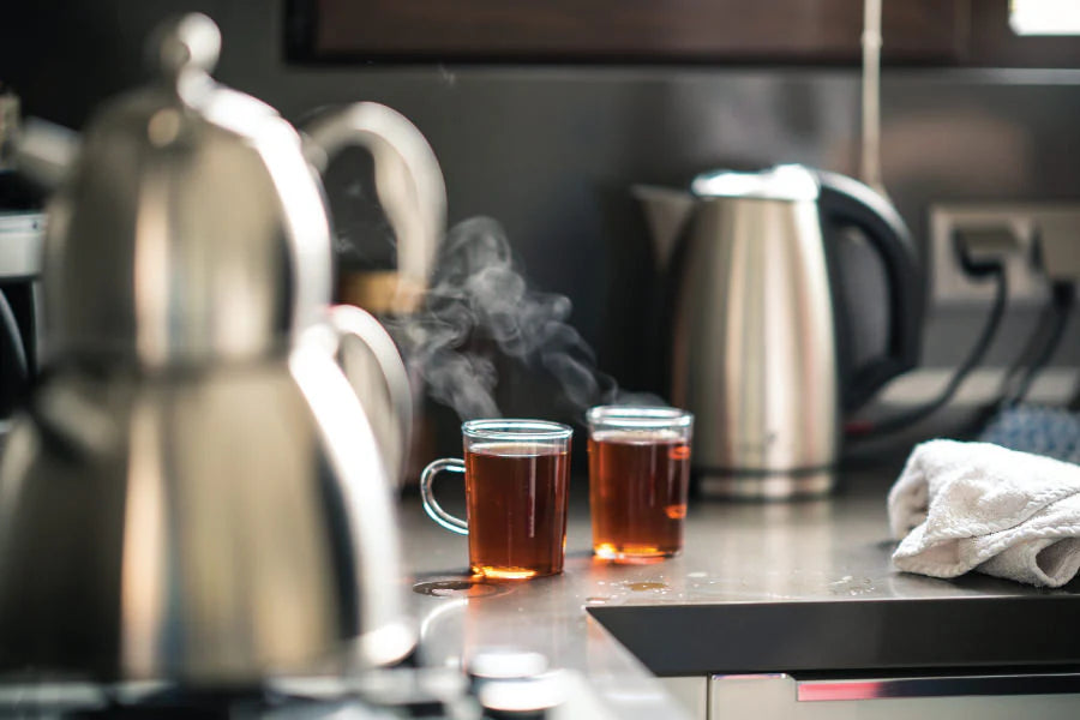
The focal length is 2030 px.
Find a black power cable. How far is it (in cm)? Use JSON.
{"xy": [967, 364], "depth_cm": 151.9}
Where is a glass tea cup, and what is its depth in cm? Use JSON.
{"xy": [509, 496], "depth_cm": 114.3}
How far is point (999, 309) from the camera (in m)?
1.509
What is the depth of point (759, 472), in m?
1.361
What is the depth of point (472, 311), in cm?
142.0
